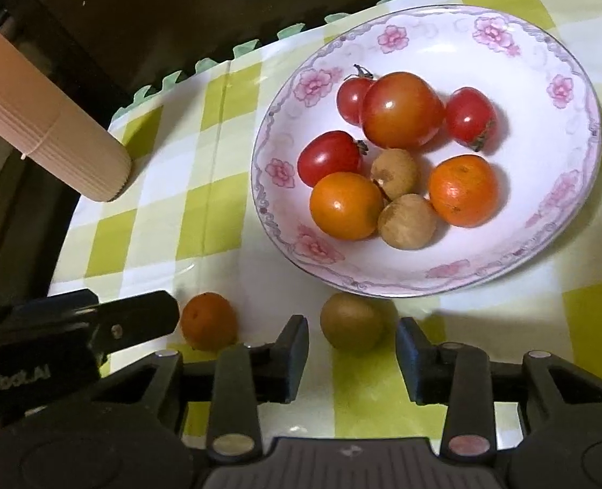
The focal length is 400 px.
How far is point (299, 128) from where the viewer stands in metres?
0.236

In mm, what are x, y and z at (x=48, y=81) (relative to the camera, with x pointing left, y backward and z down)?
(201, -248, -122)

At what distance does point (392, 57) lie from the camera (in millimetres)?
231

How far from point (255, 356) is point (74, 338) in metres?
0.059

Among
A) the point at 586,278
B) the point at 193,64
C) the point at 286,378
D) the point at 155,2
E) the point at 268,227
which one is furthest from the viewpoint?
the point at 193,64

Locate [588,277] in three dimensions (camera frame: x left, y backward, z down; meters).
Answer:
(-0.127, -0.145, 0.016)

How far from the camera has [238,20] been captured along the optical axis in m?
0.316

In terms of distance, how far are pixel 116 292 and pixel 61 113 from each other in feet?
0.475

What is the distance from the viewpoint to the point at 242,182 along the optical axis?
0.872 ft

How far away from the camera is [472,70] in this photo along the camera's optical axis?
20.4 centimetres

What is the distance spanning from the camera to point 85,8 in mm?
299

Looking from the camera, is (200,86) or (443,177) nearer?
(443,177)

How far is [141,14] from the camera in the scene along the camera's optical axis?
31.0 centimetres

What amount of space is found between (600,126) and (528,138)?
4.5 cm

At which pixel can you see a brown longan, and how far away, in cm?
(353, 323), 17.3 cm

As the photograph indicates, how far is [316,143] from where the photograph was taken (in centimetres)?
20.5

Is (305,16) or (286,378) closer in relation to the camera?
(286,378)

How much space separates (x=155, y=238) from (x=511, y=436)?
25.8 centimetres
